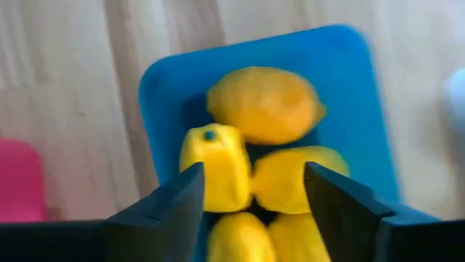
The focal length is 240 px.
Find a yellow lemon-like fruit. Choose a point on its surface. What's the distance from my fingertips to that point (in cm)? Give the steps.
Where the fingertips would meet: pixel (259, 172), depth ≈ 10.9 cm
Yellow lemon-like fruit: pixel (278, 188), depth ≈ 14.4 cm
Forward = object depth - fingertip depth = 14.4 - 10.9 = 3.5 cm
Right of the fingertips ≈ 1.5 cm
Down from the fingertips ≈ 1.6 cm
Straight-line distance = sqrt(forward^2 + right^2 + down^2) = sqrt(3.5^2 + 1.5^2 + 1.6^2) = 4.1 cm
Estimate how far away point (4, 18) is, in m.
0.171
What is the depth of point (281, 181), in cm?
14.3
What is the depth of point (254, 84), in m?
0.139
